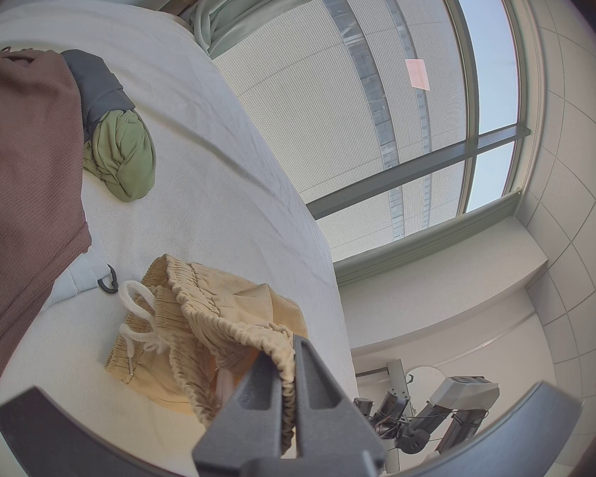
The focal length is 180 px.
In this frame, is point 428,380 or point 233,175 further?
point 428,380

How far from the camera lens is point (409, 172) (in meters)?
1.33

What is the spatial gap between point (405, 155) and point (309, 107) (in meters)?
0.88

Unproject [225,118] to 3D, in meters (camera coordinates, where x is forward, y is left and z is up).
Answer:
(0.558, 0.250, 0.431)

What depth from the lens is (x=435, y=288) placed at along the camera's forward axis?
174.0 cm

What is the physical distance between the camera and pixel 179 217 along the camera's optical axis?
259 millimetres

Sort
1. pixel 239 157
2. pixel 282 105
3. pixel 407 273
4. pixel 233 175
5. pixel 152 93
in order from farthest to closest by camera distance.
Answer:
pixel 407 273, pixel 282 105, pixel 239 157, pixel 233 175, pixel 152 93

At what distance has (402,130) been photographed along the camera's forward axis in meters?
1.17

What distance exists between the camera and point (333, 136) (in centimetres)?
117.2

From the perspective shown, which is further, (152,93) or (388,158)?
(388,158)

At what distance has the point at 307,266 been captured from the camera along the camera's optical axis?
829 mm

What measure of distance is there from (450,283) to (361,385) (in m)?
1.65

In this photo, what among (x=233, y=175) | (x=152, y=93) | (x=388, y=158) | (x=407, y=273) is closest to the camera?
(x=152, y=93)

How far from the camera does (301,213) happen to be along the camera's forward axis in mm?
1147

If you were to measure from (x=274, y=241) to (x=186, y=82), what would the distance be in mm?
566

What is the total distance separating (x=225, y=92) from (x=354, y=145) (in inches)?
36.88

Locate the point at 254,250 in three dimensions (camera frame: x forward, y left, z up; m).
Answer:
(0.445, 0.107, -0.029)

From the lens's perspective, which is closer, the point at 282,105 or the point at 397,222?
the point at 282,105

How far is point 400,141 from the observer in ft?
4.06

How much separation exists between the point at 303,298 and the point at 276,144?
102.0 cm

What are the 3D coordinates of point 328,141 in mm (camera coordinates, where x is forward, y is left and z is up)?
(1200, -218, 672)

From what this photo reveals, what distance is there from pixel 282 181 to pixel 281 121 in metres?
0.43

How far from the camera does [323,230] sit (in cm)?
170.9
